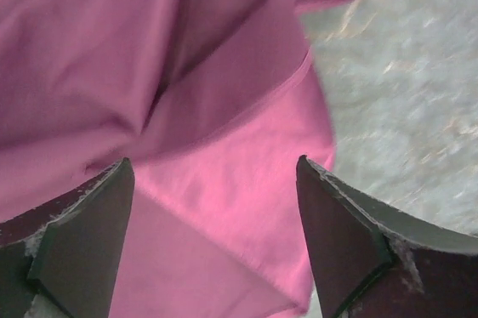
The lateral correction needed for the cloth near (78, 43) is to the left.
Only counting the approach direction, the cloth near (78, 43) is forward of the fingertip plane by 11.0 cm.
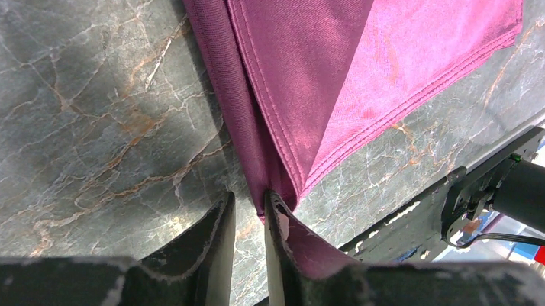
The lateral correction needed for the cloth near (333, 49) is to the right.
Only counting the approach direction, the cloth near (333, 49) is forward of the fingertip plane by 5.0 cm.
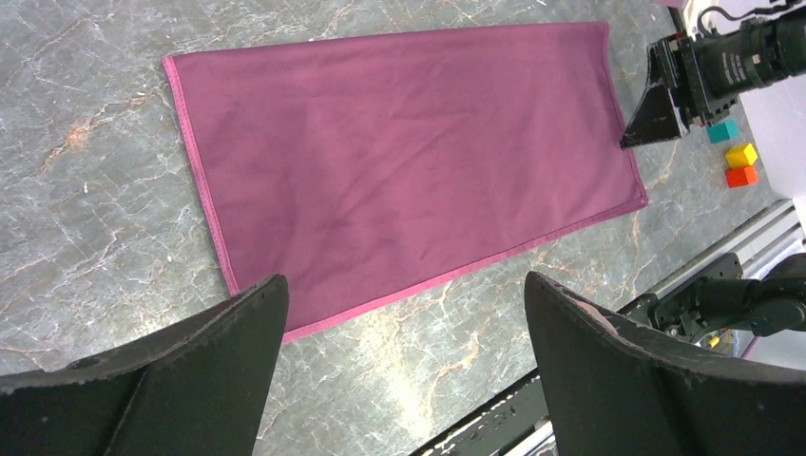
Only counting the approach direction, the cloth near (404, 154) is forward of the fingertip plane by 21.9 cm.
